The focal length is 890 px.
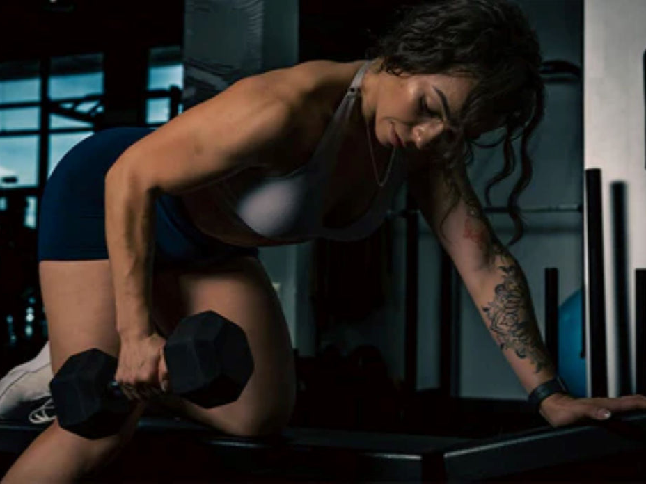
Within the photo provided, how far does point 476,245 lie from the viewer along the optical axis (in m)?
1.58

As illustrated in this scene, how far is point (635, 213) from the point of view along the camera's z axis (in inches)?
74.9

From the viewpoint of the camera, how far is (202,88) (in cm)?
377

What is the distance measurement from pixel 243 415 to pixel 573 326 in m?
1.97

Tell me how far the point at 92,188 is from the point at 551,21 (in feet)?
14.1

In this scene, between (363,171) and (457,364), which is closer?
(363,171)

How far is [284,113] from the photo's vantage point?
1.25 metres

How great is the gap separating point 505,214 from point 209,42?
2.13 meters

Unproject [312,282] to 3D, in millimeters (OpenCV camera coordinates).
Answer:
(-58, 219, 4801)

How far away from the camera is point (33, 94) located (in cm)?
866

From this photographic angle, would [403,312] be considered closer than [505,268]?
No

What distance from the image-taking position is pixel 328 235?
1.47 meters

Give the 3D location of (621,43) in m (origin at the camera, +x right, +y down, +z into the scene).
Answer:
(0.65, -0.43, 1.94)

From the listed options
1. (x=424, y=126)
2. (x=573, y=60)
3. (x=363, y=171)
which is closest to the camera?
(x=424, y=126)

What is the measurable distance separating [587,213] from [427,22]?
0.72 metres

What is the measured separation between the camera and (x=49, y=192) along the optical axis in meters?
1.63

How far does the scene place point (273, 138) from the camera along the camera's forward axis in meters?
1.25

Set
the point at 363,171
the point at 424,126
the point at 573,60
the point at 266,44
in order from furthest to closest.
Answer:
the point at 573,60 → the point at 266,44 → the point at 363,171 → the point at 424,126

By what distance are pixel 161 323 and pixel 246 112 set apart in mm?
584

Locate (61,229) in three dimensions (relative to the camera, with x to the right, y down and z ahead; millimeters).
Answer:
(-460, -21, 1563)

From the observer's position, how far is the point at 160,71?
8.12 meters

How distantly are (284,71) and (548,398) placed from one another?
2.23ft
